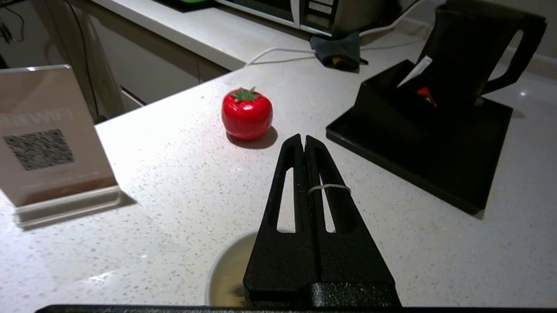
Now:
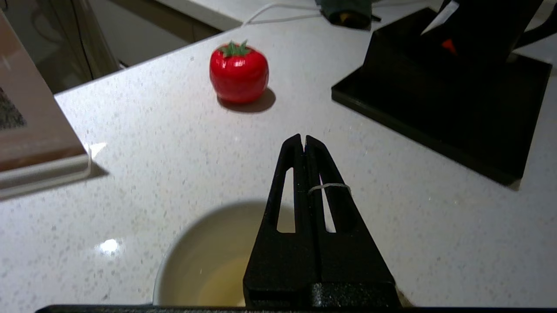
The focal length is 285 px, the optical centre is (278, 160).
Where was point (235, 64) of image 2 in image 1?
[245, 108]
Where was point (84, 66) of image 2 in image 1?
[85, 90]
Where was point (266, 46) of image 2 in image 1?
[268, 86]
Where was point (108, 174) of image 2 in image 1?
[135, 202]
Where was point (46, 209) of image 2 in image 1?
[85, 233]
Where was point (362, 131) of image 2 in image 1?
[352, 166]
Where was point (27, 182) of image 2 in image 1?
[67, 209]
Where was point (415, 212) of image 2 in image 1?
[397, 237]
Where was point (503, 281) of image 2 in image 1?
[468, 295]
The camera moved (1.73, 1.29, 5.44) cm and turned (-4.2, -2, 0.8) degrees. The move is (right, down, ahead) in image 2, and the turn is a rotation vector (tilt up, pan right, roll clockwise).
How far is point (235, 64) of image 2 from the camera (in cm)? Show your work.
Same point in image 1: (245, 108)
Lens distortion: small
Corrected for the turn = (245, 108) rotated by (4.2, 2, -0.8) degrees = (254, 87)
Parallax in y = 87 - 64 = 23 px
Pixels from centre = 87 - 160 = -73 px
Depth = (focal length * move down - pixels from centre * move ahead) / parallax = (285 * 1.29 - (-73) * 5.44) / 23 = (367.65 - (-397.12)) / 23 = 764.77 / 23 = 33.3 cm
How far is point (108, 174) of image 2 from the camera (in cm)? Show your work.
Same point in image 1: (135, 202)
Lens distortion: small
Corrected for the turn = (135, 202) rotated by (4.2, 2, -0.8) degrees = (149, 182)
Parallax in x = 149 - 108 = 41 px
Pixels from centre = 149 - 278 = -129 px
Depth = (focal length * move right - pixels from centre * move ahead) / parallax = (285 * 1.73 - (-129) * 5.44) / 41 = (493.05 - (-701.76)) / 41 = 1194.81 / 41 = 29.1 cm
